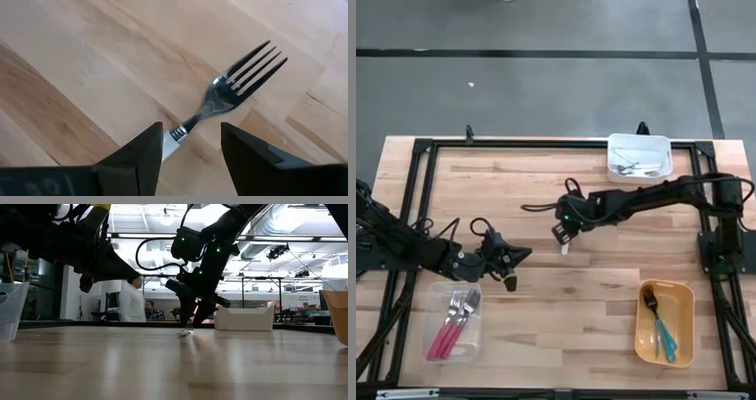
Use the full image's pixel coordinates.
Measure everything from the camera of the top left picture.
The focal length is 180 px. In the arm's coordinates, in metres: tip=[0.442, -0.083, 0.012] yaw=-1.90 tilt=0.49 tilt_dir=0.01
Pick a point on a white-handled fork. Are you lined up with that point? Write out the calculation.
White-handled fork: pixel (231, 89)
Spot straight below the gripper: (195, 126)
Error right in the picture ≈ 0.025 m
Error up in the picture ≈ 0.026 m
Picture right, in the arm's axes = (cos(yaw), sin(yaw)) = (cos(-1.90), sin(-1.90)) = (-0.323, -0.946)
Picture up, in the arm's axes = (-sin(yaw), cos(yaw)) = (0.946, -0.323)
Move = error right × picture right + error up × picture up = 0.025 × (-0.323, -0.946) + 0.026 × (0.946, -0.323) = (0.017, -0.032) m
Target = tip + move = (0.442, -0.083) + (0.017, -0.032) = (0.459, -0.115) m
Distance to move = √(0.017² + (-0.032)²) = 0.036 m
Lined up (within 0.02 m)? 0.036 ≥ 0.02, so no
